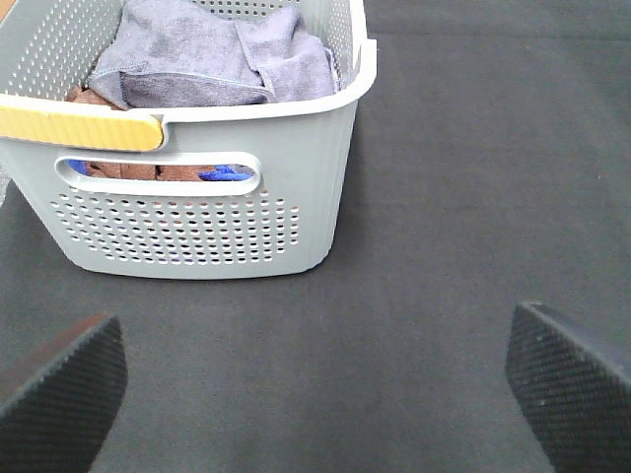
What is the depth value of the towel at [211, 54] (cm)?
From the viewpoint of this photo, the towel at [211, 54] is 51.4 centimeters away.
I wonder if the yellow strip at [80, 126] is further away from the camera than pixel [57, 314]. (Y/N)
N
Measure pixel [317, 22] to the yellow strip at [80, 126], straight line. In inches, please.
Taking depth into account, pixel [317, 22] and the yellow strip at [80, 126] are 14.9 inches apart.
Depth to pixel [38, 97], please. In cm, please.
The depth of pixel [38, 97] is 40.1 centimeters.
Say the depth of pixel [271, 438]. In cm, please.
Pixel [271, 438] has a depth from the camera of 33.8 centimeters.
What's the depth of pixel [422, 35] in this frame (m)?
Along the camera's viewing axis, pixel [422, 35] is 0.668 meters out.
